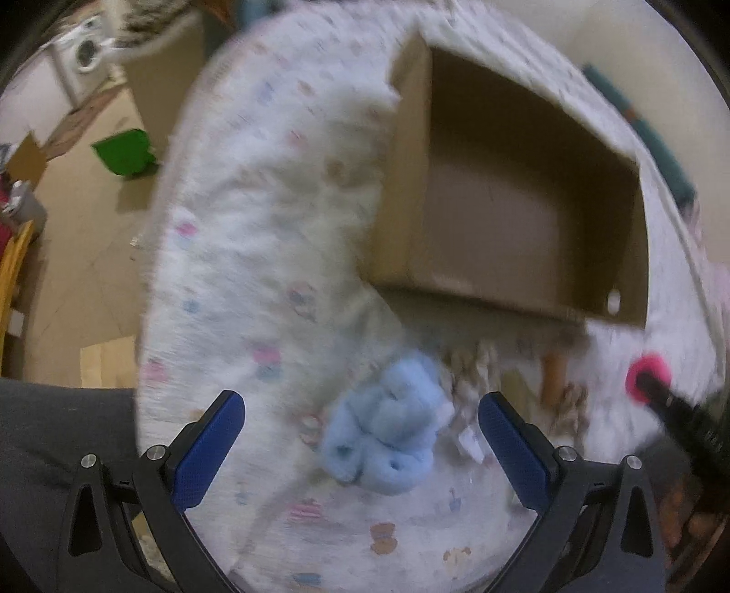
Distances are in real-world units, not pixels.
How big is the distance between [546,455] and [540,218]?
0.931 feet

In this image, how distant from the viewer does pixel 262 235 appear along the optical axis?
20.9 centimetres

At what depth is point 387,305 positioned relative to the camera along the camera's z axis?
20.9cm

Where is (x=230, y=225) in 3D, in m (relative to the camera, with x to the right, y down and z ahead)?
(-0.106, -0.069, 0.203)

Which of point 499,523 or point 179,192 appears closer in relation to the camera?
point 499,523

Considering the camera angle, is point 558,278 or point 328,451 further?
point 558,278

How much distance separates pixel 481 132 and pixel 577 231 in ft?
0.58

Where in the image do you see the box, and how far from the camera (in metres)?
(516, 205), 0.250 metres

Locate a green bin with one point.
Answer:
[123, 153]

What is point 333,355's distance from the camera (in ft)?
0.63

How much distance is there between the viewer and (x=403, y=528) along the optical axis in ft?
0.51

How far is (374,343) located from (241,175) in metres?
0.19

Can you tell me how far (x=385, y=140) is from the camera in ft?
0.89

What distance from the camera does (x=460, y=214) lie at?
0.24m

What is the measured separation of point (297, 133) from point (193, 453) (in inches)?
11.26

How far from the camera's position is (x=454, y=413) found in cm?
20.3

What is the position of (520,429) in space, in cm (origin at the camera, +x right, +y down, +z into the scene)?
(5.2, 3.9, 7.6)

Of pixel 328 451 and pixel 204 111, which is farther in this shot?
pixel 204 111

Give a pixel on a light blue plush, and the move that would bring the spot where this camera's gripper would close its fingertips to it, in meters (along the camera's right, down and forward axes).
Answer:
(383, 438), offset (0.012, 0.032, 0.005)

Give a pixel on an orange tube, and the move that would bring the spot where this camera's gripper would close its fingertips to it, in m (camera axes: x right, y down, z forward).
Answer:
(552,370), offset (0.185, 0.023, 0.092)

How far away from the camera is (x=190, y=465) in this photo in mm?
62
